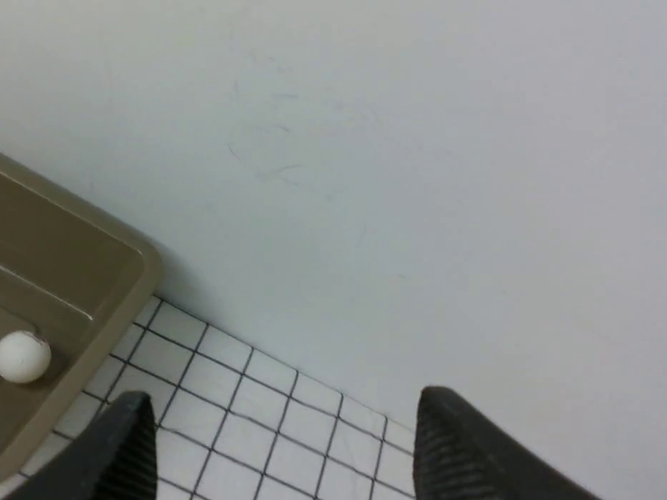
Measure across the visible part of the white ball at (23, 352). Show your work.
True size ≈ 3.8 cm
Opposite edges: (9, 380), (33, 334)
Size in pixels = sqrt((33 - 9)^2 + (380 - 334)^2) = 52 px
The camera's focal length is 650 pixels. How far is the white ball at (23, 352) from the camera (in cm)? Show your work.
Depth = focal length * true size / size in pixels = 650 * 3.8 / 52 = 47.5 cm
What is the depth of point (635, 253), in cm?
40.6
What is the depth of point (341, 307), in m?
0.526
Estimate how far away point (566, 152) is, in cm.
37.6
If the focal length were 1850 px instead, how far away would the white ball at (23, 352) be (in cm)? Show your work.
Depth = focal length * true size / size in pixels = 1850 * 3.8 / 52 = 135.2 cm
